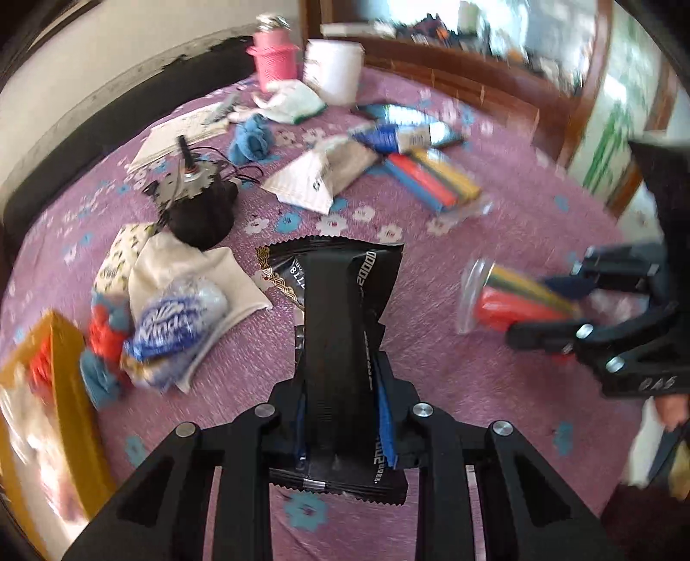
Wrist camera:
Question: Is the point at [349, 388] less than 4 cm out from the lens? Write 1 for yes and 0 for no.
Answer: 0

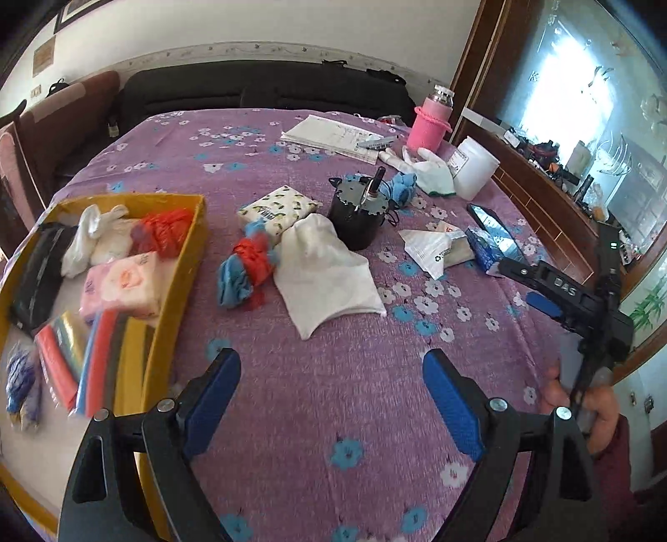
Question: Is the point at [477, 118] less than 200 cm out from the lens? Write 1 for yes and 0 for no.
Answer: 1

